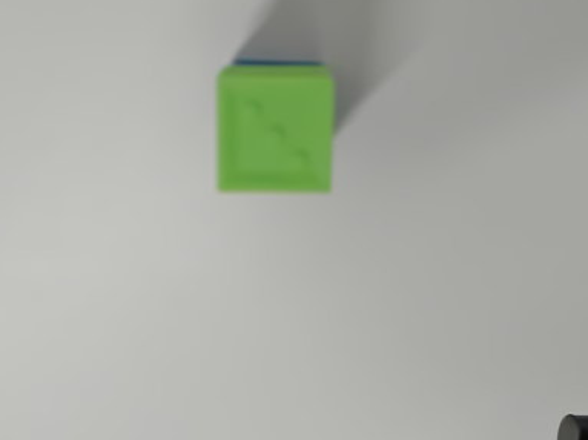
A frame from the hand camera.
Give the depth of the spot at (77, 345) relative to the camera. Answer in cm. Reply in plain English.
It's about 50.1 centimetres away.
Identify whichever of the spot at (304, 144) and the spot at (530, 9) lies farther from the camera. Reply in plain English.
It's the spot at (530, 9).
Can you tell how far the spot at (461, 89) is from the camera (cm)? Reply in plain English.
I'd say 46.0 centimetres.
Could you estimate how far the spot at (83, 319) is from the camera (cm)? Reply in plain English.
Roughly 49.6 centimetres.
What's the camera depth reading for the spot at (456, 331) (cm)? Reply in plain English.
I'd say 50.4 centimetres.
